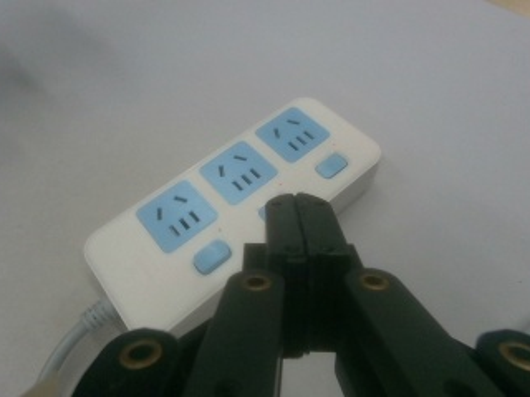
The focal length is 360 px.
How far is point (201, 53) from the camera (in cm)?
31.1
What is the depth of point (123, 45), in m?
0.324
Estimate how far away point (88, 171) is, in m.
0.249
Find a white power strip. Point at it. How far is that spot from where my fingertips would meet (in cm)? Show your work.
Where the fingertips would meet: pixel (291, 219), depth: about 11.2 cm
White power strip: pixel (164, 253), depth: about 18.0 cm
Forward = object depth - fingertip depth = 18.0 - 11.2 = 6.8 cm
Right of the fingertips: about -5.8 cm
Down from the fingertips: about 2.1 cm
Distance = sqrt(forward^2 + right^2 + down^2) = sqrt(6.8^2 + (-5.8)^2 + 2.1^2) = 9.2 cm
